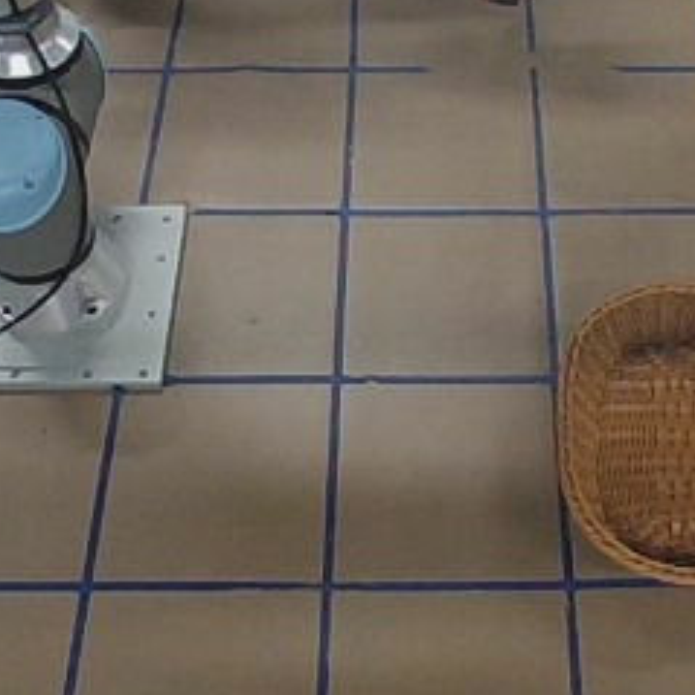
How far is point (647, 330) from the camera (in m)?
1.180
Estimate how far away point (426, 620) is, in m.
1.044
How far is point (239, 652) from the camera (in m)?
1.031
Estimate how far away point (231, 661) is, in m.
1.028
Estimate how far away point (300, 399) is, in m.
1.166
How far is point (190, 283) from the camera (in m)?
1.249
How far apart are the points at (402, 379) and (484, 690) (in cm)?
35.5
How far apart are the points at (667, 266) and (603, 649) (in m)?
0.479
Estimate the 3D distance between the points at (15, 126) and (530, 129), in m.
0.625
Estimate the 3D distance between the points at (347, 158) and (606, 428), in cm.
49.7
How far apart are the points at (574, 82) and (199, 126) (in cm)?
48.9
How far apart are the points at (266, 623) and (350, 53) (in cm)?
79.9
